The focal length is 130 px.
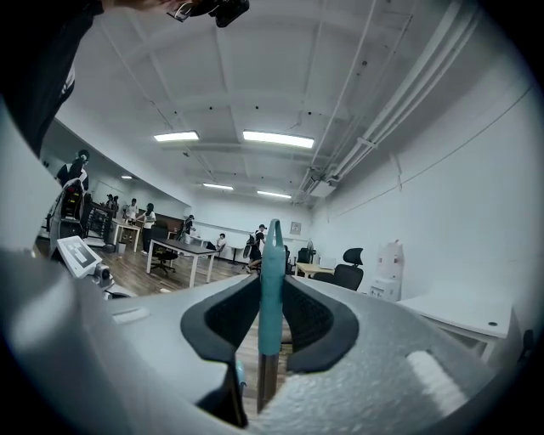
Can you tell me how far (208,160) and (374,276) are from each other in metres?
5.091

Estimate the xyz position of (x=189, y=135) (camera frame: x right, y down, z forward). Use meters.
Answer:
(-1.552, -1.473, 1.944)

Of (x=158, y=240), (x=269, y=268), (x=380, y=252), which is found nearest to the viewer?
(x=269, y=268)

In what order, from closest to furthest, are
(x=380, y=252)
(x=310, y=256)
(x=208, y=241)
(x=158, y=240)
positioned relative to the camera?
(x=380, y=252) < (x=158, y=240) < (x=310, y=256) < (x=208, y=241)

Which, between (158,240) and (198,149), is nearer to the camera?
(158,240)

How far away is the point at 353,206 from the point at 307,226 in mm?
3074

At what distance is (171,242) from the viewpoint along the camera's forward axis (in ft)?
7.246

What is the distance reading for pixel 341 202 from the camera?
313.6cm

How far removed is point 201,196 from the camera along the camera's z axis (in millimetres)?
5787

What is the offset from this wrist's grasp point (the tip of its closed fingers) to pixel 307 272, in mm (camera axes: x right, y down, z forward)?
(672, 1045, 2129)

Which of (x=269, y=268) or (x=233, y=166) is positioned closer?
(x=269, y=268)

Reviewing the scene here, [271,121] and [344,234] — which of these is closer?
[271,121]

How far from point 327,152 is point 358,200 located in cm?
142.3

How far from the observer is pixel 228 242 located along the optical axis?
17.780 ft

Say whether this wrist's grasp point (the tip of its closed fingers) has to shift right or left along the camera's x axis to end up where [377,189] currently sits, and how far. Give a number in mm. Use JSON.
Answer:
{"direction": "right", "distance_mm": 1838}

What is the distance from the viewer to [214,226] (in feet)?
18.264

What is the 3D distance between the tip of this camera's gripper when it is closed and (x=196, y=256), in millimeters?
2384

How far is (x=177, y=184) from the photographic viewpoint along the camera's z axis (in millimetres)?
4367

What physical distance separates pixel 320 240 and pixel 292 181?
7.405 feet

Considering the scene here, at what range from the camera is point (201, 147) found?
3196 millimetres

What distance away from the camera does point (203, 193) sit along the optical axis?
5.814 m

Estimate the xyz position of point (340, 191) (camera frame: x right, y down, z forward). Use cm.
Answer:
(188.4, -61.0, 325.0)

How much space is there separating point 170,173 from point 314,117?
16.200 ft

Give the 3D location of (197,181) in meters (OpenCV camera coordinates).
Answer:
(-3.371, -1.476, 5.276)

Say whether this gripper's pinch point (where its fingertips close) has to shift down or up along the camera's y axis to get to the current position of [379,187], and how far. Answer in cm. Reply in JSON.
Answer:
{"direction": "up", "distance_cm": 50.5}

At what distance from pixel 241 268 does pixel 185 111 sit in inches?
199.90

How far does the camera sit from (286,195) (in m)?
4.433
